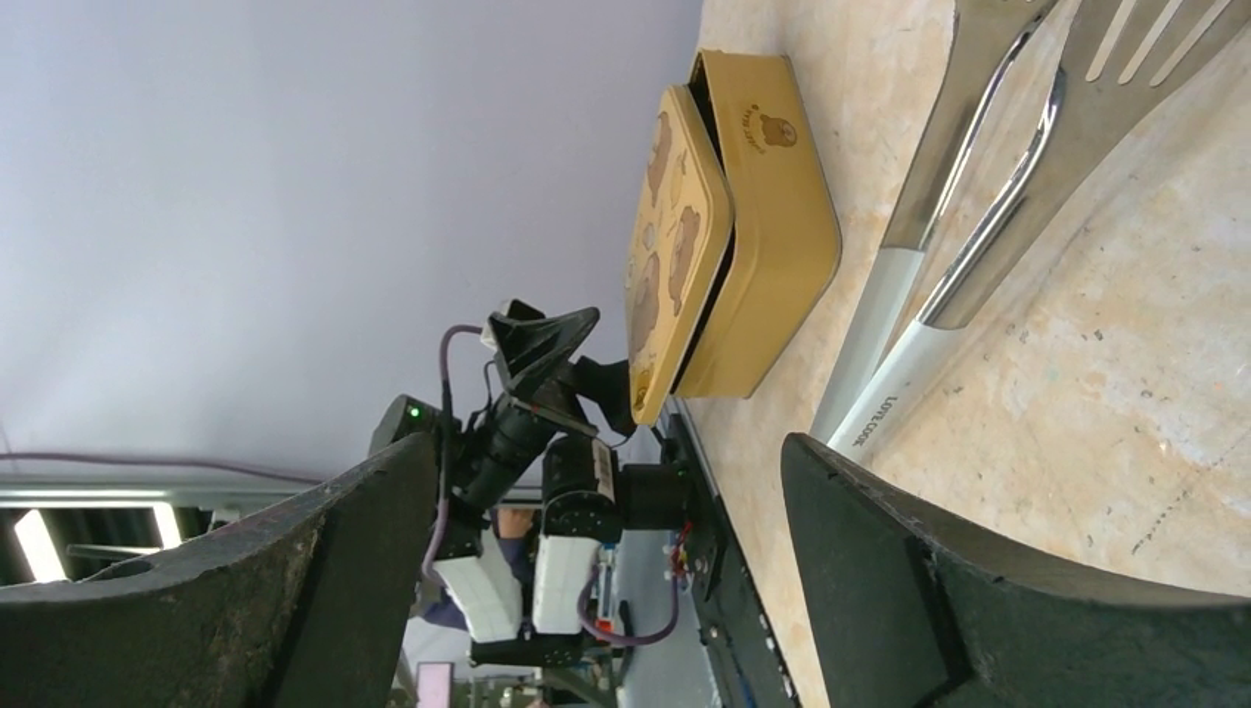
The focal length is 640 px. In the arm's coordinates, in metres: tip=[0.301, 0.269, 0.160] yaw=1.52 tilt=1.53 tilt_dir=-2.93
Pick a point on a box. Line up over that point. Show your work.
Box: pixel (736, 247)
Going straight down, the gripper lands at: (1137, 473)
Offset right in the picture ≈ -0.122 m
Offset up in the picture ≈ 0.148 m
Picture right, in the arm's axes = (cos(yaw), sin(yaw)) = (cos(1.52), sin(1.52)) = (0.051, 0.999)
Picture up, in the arm's axes = (-sin(yaw), cos(yaw)) = (-0.999, 0.051)
Move = offset right × picture right + offset up × picture up = -0.122 × (0.051, 0.999) + 0.148 × (-0.999, 0.051) = (-0.154, -0.114) m
Target = tip + move = (0.301, 0.269) + (-0.154, -0.114) = (0.147, 0.155) m
Distance to move = √((-0.154)² + (-0.114)²) = 0.192 m
Already lined up (within 0.02 m)? 0.192 ≥ 0.02, so no
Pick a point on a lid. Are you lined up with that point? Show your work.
Lid: pixel (683, 221)
Going straight down, the gripper lands at: (1137, 473)
Offset right in the picture ≈ -0.167 m
Offset up in the picture ≈ 0.197 m
Picture right, in the arm's axes = (cos(yaw), sin(yaw)) = (cos(1.52), sin(1.52)) = (0.051, 0.999)
Picture up, in the arm's axes = (-sin(yaw), cos(yaw)) = (-0.999, 0.051)
Move = offset right × picture right + offset up × picture up = -0.167 × (0.051, 0.999) + 0.197 × (-0.999, 0.051) = (-0.205, -0.157) m
Target = tip + move = (0.301, 0.269) + (-0.205, -0.157) = (0.096, 0.112) m
Distance to move = √((-0.205)² + (-0.157)²) = 0.258 m
Lined up (within 0.02 m)? 0.258 ≥ 0.02, so no
